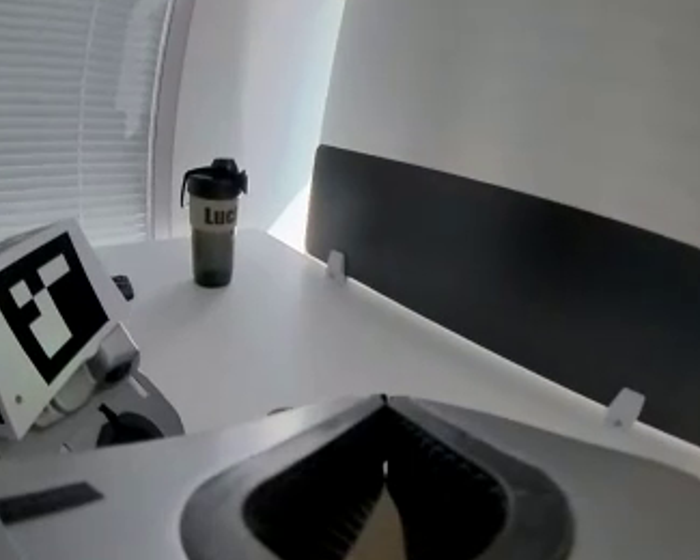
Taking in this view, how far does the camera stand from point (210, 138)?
2.334ft

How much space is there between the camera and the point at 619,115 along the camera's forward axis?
0.40 m

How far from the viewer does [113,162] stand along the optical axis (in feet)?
1.99

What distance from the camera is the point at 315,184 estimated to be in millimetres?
645

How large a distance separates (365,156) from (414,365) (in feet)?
1.17

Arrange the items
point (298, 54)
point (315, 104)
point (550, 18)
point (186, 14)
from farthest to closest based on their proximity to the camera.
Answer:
1. point (315, 104)
2. point (298, 54)
3. point (186, 14)
4. point (550, 18)

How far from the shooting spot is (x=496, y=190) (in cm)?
39.9

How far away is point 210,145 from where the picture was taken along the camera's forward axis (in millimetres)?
718

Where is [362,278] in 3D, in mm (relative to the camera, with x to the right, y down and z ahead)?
(24, -2, 611)

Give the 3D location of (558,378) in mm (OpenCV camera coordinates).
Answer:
(286, 145, 396)

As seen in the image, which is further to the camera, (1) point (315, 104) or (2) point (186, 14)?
(1) point (315, 104)

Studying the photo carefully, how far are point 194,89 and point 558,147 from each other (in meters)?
0.78

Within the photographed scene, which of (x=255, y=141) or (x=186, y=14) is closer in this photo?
(x=186, y=14)

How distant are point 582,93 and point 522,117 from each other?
12.1 centimetres

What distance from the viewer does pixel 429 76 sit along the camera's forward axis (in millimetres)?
611

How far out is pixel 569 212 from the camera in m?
0.34

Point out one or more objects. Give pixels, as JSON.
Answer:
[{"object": "case", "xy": [373, 546]}]

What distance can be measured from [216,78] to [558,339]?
85.1cm
